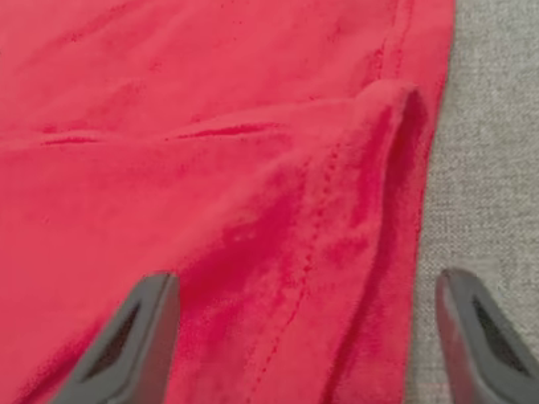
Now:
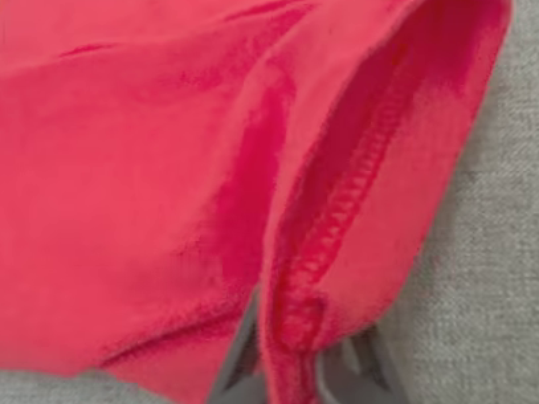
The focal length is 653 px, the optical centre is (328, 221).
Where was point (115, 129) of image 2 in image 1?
[84, 218]
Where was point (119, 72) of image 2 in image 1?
[90, 166]
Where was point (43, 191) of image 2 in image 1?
[17, 273]
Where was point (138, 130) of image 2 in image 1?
[104, 220]
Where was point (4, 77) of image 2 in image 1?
out of view
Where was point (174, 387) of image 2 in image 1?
out of view
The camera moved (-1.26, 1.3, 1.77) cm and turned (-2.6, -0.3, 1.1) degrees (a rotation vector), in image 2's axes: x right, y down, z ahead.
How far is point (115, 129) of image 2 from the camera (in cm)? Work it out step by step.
Same point in image 1: (84, 218)
Lens distortion: small
Corrected for the turn = (84, 218) rotated by (2.6, 0.3, -1.1) degrees = (87, 193)
Parallax in y = 193 - 129 = 64 px
Pixels from centre = 193 - 221 = -28 px
Depth = (focal length × move down - pixels from centre × move ahead) / parallax = (653 × 1.3 - (-28) × 1.77) / 64 = (848.9 - (-49.56)) / 64 = 898.46 / 64 = 14.0 cm
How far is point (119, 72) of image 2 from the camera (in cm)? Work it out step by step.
Same point in image 1: (90, 166)
Lens distortion: small
Corrected for the turn = (90, 166) rotated by (2.6, 0.3, -1.1) degrees = (91, 141)
Parallax in y = 141 - 72 = 69 px
Pixels from centre = 141 - 221 = -80 px
Depth = (focal length × move down - pixels from centre × move ahead) / parallax = (653 × 1.3 - (-80) × 1.77) / 69 = (848.9 - (-141.6)) / 69 = 990.5 / 69 = 14.4 cm
